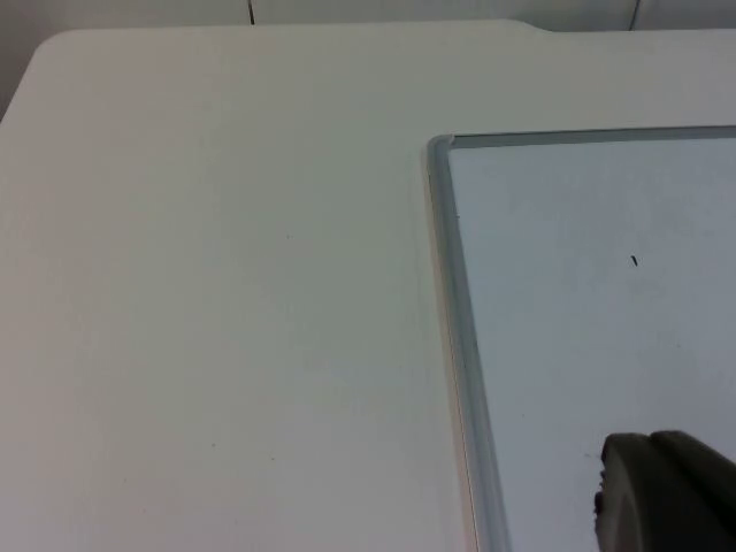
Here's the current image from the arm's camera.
Measured from the camera, is the point at [625, 91] farther than the point at [228, 527]? Return JSON.
=> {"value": true}
Looking at this photo, what's the depth of the point at [62, 230], in centimeters? Return JSON.
=> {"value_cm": 52.3}
Find the distance between the point at [604, 382] and the camera. I need it in centimeters. Return JSON.
=> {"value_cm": 44.3}
Identify whichever of the point at [576, 246] and the point at [412, 458] lies farther from the camera. Return JSON.
=> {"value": "point at [576, 246]"}
Determine the distance from the point at [228, 527] to the point at [576, 246]. I need it in centimeters. Return JSON.
=> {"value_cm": 30.9}
How much distance lies between the point at [625, 91] and the point at [412, 458], point to point, in centimeters? Return JSON.
=> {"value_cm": 42.1}
